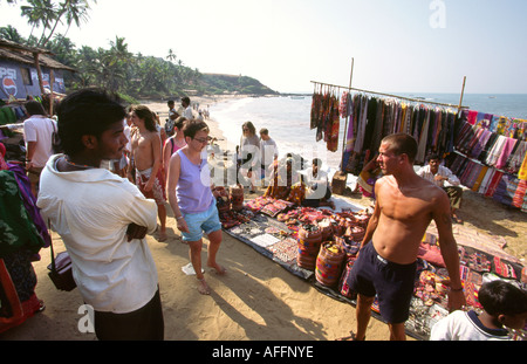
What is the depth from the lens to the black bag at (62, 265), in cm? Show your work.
Edges: (52, 245), (62, 291)
Physical size across the line of sight ≈ 30.1 cm
Apparent size = √((62 − 52)² + (291 − 245)²) = 47 px
Focal length ≈ 270 px
Distance = focal length × physical size ÷ apparent size = 270 × 30.1 ÷ 47 = 172.9 cm
